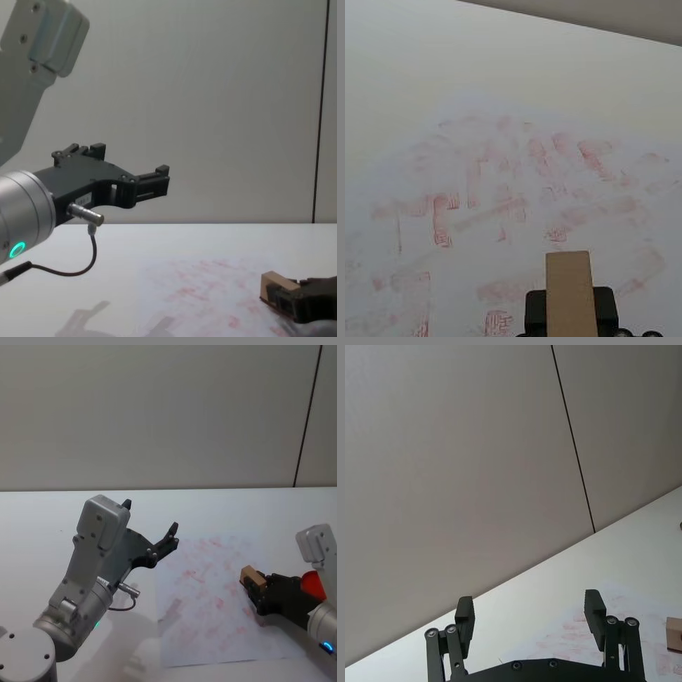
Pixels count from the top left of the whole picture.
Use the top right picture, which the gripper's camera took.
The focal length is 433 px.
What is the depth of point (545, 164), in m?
0.275
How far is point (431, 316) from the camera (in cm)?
19.6
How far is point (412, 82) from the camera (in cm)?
35.2
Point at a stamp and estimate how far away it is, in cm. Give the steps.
Position in the image: (570, 303)
Endpoints: (545, 322), (596, 319)
Span in pixels = sqrt((596 - 545)^2 + (322 - 319)^2) = 51 px
Actual span: about 1.8 cm
Depth = focal length * actual span / span in pixels = 433 * 1.8 / 51 = 15.3 cm
